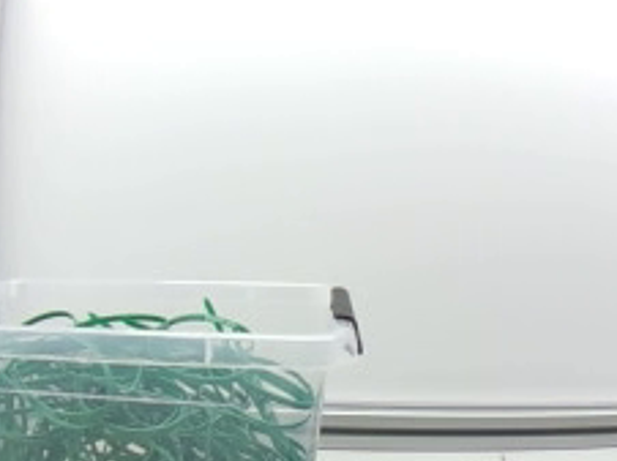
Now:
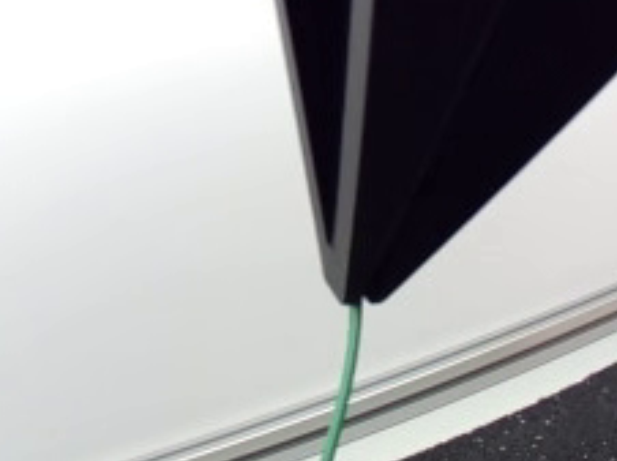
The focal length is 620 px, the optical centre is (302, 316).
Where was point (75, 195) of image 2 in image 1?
[500, 166]
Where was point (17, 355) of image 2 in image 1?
[401, 279]
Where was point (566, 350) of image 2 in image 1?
out of view
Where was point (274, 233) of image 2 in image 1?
out of view
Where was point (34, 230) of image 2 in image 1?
[457, 181]
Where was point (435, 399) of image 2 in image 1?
out of view
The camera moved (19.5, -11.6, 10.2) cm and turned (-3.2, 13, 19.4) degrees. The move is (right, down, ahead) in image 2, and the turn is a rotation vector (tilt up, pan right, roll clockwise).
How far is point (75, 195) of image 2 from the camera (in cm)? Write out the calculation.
Match in image 1: (500, 166)
Lens distortion: too large to triangulate
Estimated depth: about 50.5 cm
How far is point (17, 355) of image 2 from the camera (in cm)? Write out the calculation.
Match in image 1: (401, 279)
Lens distortion: too large to triangulate
Estimated depth: about 52.1 cm
